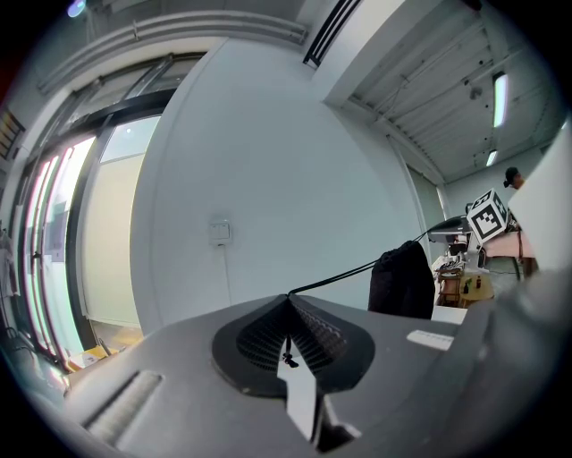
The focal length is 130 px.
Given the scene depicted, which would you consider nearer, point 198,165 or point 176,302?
point 176,302

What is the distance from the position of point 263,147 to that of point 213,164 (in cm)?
27.4

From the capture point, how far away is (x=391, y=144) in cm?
133.7

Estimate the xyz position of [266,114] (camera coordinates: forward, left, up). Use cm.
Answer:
(71.1, 12.0, 72.1)

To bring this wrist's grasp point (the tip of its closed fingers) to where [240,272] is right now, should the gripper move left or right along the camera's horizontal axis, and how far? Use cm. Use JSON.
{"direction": "left", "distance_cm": 18.3}

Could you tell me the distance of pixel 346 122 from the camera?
101.3 cm

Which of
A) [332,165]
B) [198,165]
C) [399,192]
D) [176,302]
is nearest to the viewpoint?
[176,302]

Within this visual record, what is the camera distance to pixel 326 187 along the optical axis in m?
0.727

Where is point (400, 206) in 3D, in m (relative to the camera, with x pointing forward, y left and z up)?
(1.023, -1.081, 0.186)

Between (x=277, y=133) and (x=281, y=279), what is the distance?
0.787m

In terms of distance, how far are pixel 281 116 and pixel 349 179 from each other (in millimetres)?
615

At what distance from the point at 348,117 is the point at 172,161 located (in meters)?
1.511

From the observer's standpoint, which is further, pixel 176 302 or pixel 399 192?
pixel 399 192

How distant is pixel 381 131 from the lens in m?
1.298

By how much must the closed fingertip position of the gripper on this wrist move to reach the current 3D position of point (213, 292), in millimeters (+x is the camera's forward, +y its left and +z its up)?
(335, 283, -199)

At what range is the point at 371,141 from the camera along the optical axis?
1096 mm

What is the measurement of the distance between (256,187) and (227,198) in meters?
0.137

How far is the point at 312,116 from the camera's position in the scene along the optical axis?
2.793ft

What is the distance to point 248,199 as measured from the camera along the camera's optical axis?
1.859 ft

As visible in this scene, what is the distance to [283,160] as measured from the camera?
26.37 inches

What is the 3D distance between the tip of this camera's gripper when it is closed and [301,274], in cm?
49.5

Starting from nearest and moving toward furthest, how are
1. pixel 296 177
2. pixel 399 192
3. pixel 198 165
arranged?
pixel 198 165 → pixel 296 177 → pixel 399 192

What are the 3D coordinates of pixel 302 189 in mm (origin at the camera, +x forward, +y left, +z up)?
(669, -87, 189)

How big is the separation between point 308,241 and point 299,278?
176mm

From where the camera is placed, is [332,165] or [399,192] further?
[399,192]

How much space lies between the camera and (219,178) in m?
0.541

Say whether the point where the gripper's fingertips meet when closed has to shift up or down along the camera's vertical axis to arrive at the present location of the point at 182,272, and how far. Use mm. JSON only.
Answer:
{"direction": "down", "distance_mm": 123}
